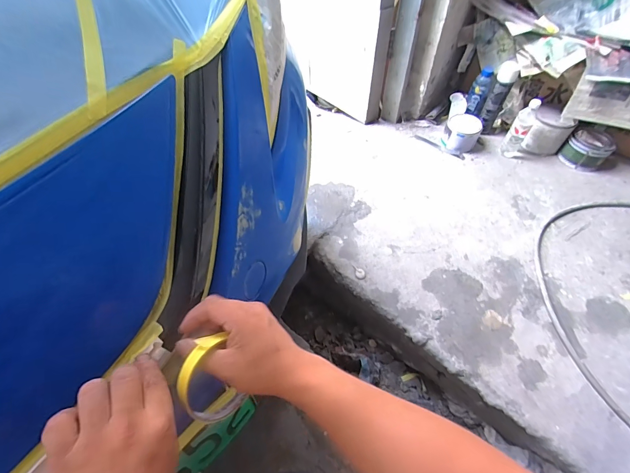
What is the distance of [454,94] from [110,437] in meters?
1.617

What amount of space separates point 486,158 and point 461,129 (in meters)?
0.154

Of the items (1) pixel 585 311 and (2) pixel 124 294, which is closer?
(2) pixel 124 294

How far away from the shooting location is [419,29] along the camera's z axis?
1219mm

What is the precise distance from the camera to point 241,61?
433 millimetres

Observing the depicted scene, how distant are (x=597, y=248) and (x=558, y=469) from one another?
2.285 feet

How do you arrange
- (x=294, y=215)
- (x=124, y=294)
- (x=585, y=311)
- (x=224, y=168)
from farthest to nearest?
1. (x=585, y=311)
2. (x=294, y=215)
3. (x=224, y=168)
4. (x=124, y=294)

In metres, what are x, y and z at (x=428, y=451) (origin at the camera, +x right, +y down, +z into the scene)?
(0.094, 0.177, 0.276)

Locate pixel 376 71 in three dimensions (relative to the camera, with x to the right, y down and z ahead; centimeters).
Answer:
(24.6, -65.6, 132.5)

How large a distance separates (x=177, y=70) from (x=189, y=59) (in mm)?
21

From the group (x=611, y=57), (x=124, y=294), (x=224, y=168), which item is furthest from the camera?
(x=611, y=57)

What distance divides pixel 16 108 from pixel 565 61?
1.399 meters

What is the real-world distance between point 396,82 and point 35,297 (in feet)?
4.649

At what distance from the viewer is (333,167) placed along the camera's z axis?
4.245ft

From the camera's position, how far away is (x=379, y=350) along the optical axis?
104.8 centimetres

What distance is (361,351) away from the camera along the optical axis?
104.4cm

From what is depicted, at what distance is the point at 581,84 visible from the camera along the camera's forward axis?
110.7 cm

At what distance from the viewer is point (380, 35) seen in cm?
123.1

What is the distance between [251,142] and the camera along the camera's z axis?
423mm

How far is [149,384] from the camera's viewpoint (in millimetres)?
283

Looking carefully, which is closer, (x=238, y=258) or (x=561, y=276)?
(x=238, y=258)

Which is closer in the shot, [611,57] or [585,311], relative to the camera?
[585,311]

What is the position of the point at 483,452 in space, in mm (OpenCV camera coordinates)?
(144, 184, 285)
